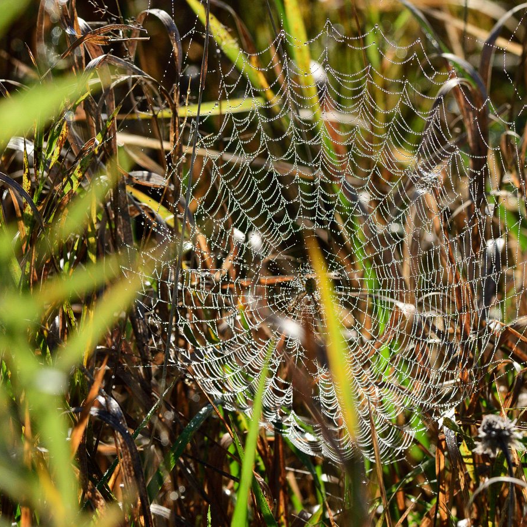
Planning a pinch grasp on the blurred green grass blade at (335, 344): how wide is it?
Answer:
1.0 cm
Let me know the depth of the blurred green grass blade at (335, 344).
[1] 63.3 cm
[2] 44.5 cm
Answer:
2
